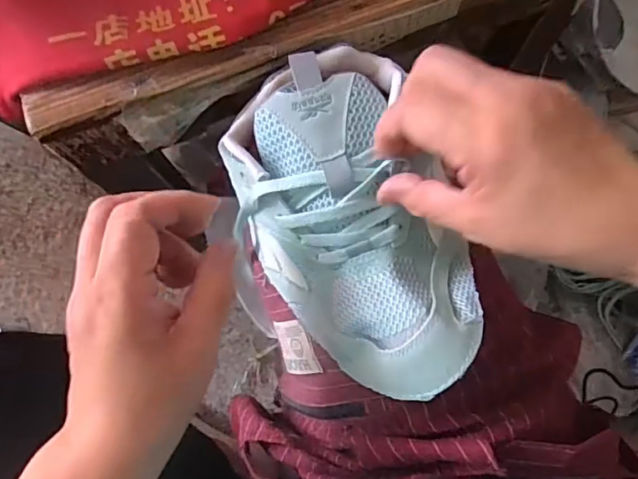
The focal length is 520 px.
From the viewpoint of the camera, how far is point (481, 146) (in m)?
0.220

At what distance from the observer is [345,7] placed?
340 mm

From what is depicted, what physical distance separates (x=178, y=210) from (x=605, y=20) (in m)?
0.639

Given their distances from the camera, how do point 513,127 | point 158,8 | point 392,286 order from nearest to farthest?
point 513,127
point 392,286
point 158,8

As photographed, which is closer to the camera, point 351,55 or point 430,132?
point 430,132

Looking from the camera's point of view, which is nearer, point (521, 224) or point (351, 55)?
point (521, 224)

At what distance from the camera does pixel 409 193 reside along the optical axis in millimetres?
269

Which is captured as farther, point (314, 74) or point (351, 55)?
point (351, 55)

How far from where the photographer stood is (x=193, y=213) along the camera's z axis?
0.896 ft

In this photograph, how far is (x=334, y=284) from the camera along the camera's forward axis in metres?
0.309

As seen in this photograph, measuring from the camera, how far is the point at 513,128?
21.5 centimetres

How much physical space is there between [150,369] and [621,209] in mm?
219

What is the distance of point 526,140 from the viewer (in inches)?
8.40

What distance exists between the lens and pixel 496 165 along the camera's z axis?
0.218 meters

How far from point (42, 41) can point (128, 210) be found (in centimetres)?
15.4

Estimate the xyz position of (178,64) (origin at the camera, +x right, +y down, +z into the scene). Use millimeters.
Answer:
(-85, -107, 324)

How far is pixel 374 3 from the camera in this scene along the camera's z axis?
0.341 metres

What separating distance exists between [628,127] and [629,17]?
152 millimetres

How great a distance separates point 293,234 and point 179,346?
95 millimetres

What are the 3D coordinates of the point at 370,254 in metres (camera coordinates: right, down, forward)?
(0.030, 0.009, 0.298)

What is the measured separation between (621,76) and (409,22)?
1.474ft

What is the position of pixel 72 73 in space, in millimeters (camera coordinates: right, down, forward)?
(-147, -100, 323)

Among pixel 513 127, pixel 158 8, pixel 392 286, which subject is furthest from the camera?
pixel 158 8
